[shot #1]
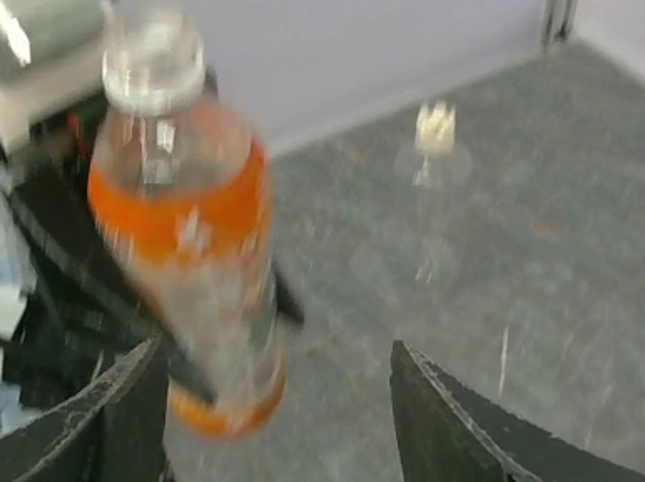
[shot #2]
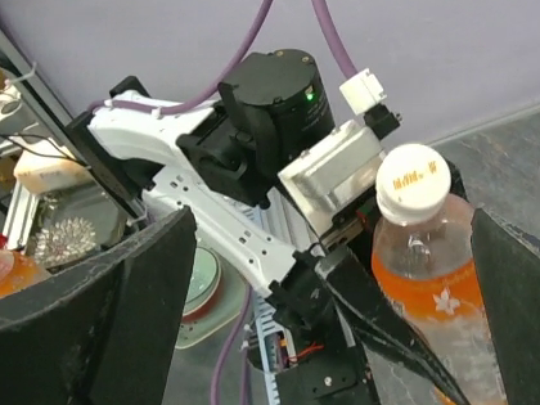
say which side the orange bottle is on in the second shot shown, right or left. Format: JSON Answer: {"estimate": "right"}
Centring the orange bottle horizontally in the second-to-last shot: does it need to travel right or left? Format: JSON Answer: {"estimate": "right"}
